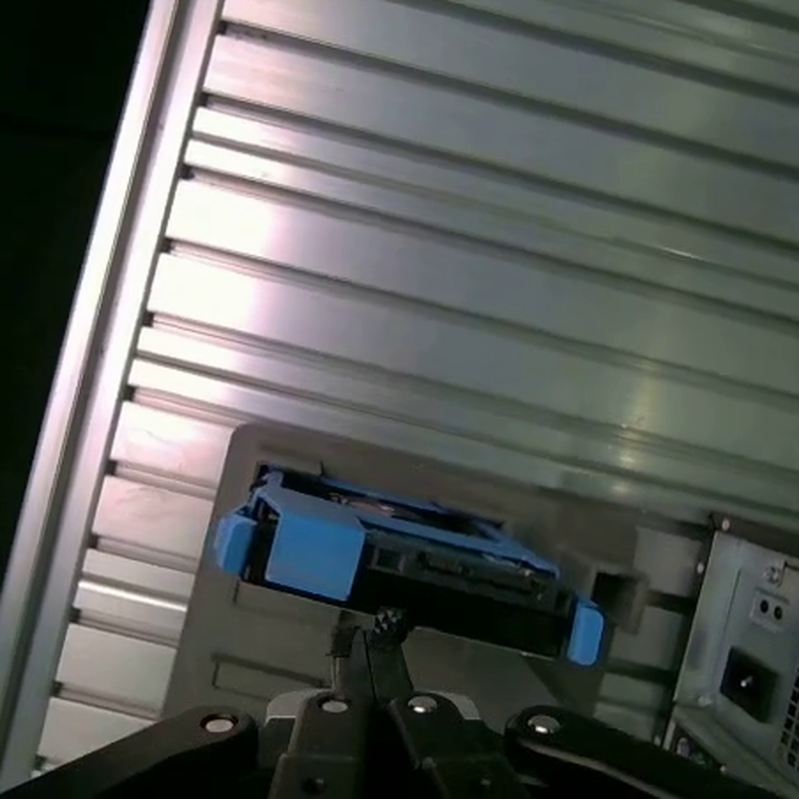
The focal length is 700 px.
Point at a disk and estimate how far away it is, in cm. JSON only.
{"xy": [437, 568], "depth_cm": 21.3}
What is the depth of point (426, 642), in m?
0.352
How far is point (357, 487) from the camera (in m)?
0.345
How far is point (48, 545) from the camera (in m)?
0.364
